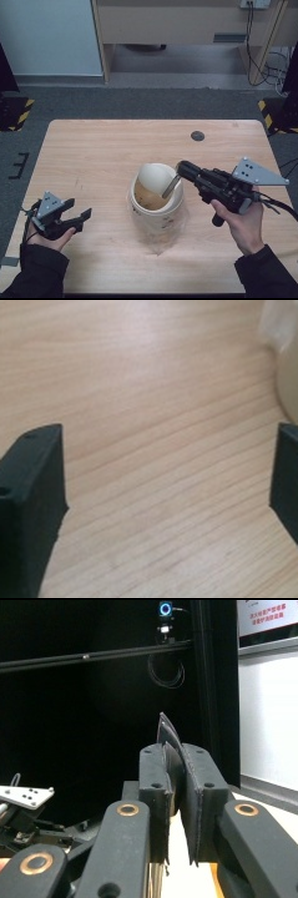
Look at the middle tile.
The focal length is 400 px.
nearer of the spot at x=15, y=528 and the spot at x=104, y=473 - The spot at x=15, y=528
range delta the spot at x=235, y=330 minus the spot at x=166, y=384 - 47mm
the spot at x=218, y=348 distance to camera - 287mm
distance camera to the spot at x=148, y=415 - 238mm
distance between the spot at x=148, y=415 and the spot at x=218, y=348 - 89mm
the spot at x=15, y=437 z distance from camera - 217mm
